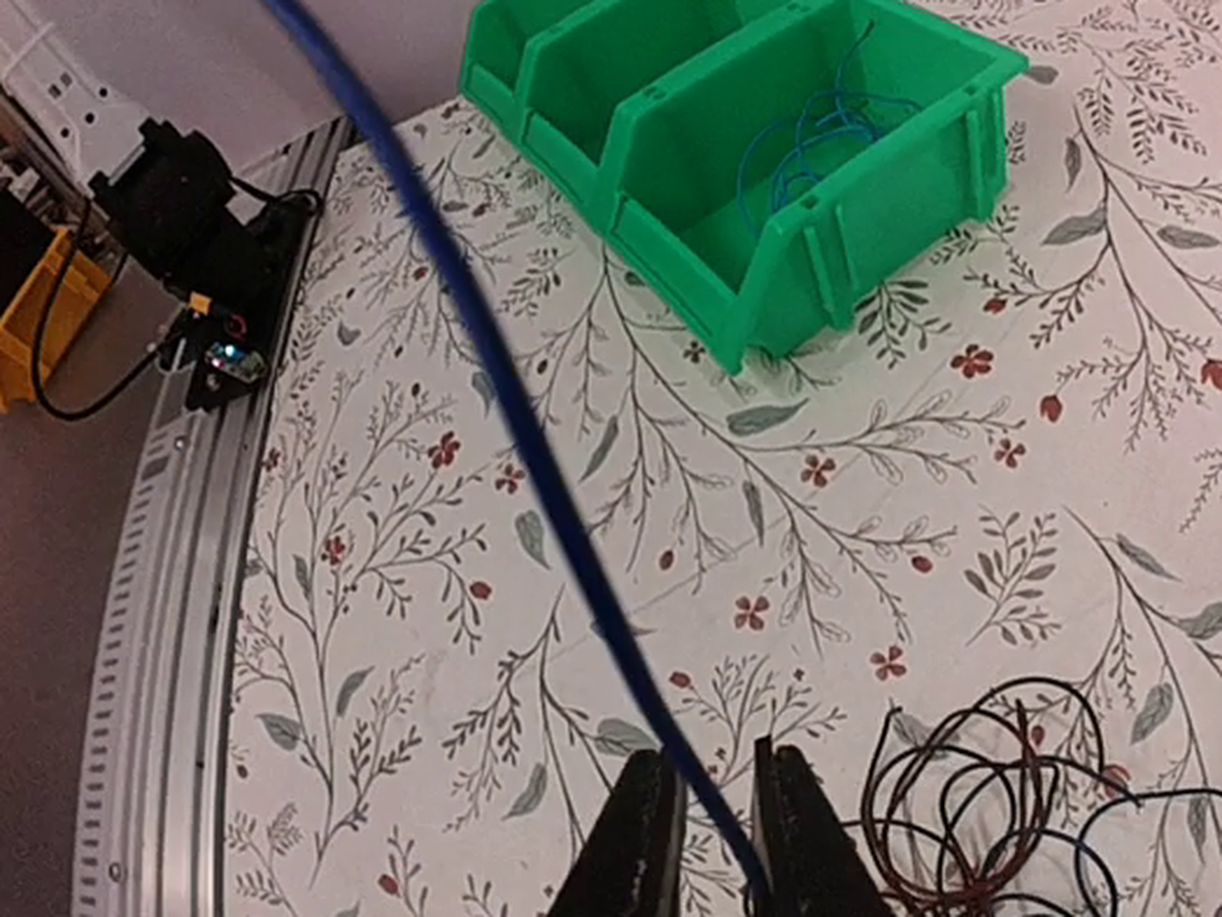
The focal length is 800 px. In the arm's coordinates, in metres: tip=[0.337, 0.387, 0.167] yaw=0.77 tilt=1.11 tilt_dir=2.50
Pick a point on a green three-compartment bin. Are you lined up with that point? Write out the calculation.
Green three-compartment bin: at (638, 61)
Going straight down, the gripper lands at: (876, 831)
Error right in the picture ≈ -0.079 m
Error up in the picture ≈ 0.420 m
Picture right, in the arm's axes = (cos(yaw), sin(yaw)) = (cos(0.77), sin(0.77)) = (0.718, 0.696)
Picture up, in the arm's axes = (-sin(yaw), cos(yaw)) = (-0.696, 0.718)
Move = error right × picture right + error up × picture up = -0.079 × (0.718, 0.696) + 0.420 × (-0.696, 0.718) = (-0.349, 0.247) m
New position = tip + move = (0.337, 0.387) + (-0.349, 0.247) = (-0.012, 0.634) m
Length of the move = √((-0.349)² + 0.247²) = 0.428 m
Lined up (within 0.02 m)? 0.428 ≥ 0.02, so no
